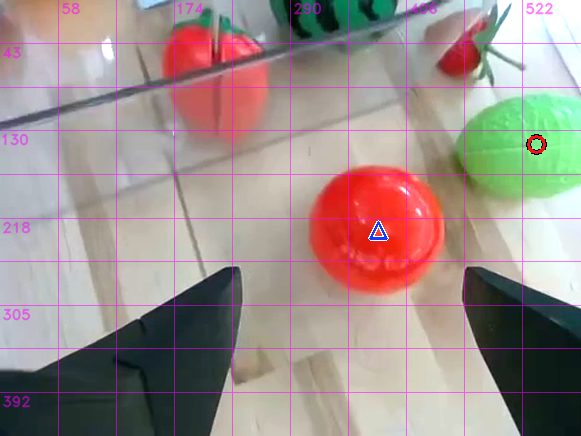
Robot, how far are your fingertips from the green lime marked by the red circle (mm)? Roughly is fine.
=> About 108 mm.
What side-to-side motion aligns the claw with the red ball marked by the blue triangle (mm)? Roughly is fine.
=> 9 mm right to line up with the red ball marked by the blue triangle.
